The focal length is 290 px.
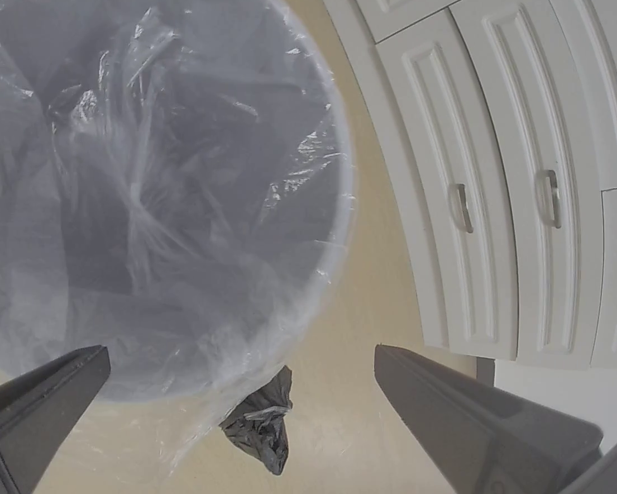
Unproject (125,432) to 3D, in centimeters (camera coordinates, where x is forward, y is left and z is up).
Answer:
(27.7, 20.5, -23.5)

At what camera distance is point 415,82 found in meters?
0.561

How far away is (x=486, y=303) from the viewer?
664mm

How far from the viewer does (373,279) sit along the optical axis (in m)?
0.645

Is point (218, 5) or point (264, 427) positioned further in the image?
point (264, 427)

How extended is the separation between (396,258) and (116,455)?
0.672 metres

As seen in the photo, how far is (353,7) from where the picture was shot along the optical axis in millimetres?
553

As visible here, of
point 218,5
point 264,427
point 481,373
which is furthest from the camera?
point 481,373

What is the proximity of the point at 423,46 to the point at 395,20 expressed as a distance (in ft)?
0.273

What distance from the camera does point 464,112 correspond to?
20.82 inches

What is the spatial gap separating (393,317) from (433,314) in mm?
147

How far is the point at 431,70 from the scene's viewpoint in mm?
527

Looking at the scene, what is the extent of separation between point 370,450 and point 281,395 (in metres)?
0.591

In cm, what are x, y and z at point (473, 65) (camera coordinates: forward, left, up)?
(47.1, -33.4, 32.7)

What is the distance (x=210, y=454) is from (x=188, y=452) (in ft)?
0.130

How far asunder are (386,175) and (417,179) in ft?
0.255

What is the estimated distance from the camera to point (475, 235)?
62.3cm

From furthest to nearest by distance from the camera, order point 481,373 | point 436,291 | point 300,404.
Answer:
1. point 481,373
2. point 436,291
3. point 300,404

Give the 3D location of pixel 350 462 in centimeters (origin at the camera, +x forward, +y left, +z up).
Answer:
(61.2, -12.0, -49.9)

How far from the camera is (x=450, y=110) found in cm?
54.5

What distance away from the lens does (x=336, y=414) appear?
0.562 m

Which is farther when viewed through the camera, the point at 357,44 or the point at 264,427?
the point at 357,44
